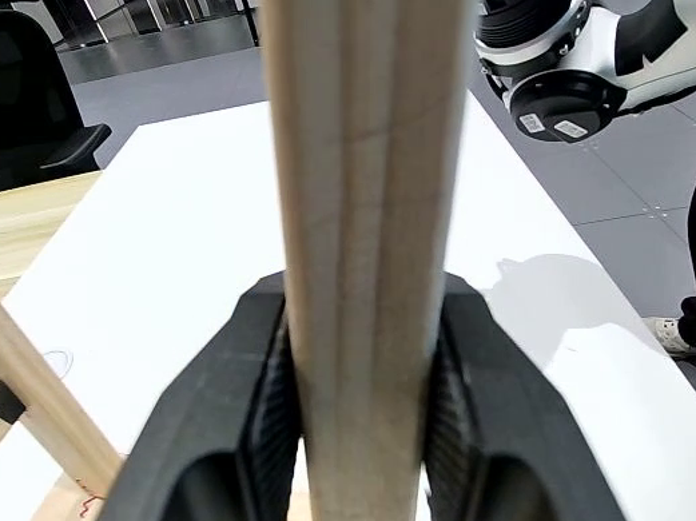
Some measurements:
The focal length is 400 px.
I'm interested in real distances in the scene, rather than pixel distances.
The Euclidean distance from the point at <103, 201> to the point at <510, 247> measures 650 mm.
The point at <571, 241> and the point at <51, 207> are 832 mm apart.
The 3D distance between the point at <195, 214> and the point at <59, 397> comes to 404 mm.
The camera is separated from the point at <103, 201> by 696 mm.
